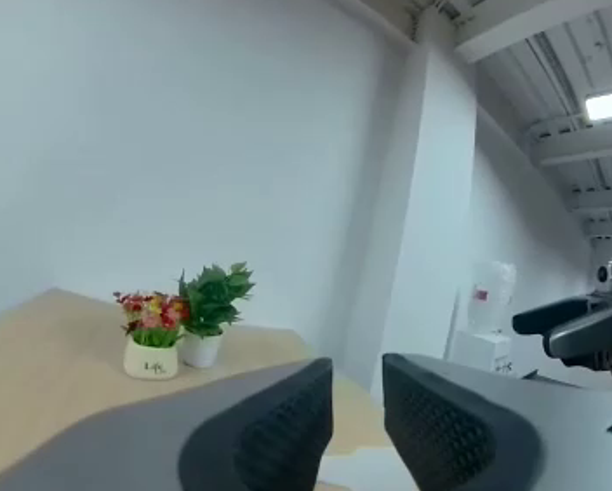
Q: Identify the one closer to the camera: point x=359, y=420 or point x=268, y=253.
A: Point x=359, y=420.
Q: Identify the one closer to the camera: point x=548, y=347 or point x=440, y=197.
A: Point x=548, y=347.
Q: Identify the one closer to the camera: point x=254, y=305 or point x=565, y=80.
A: Point x=254, y=305.
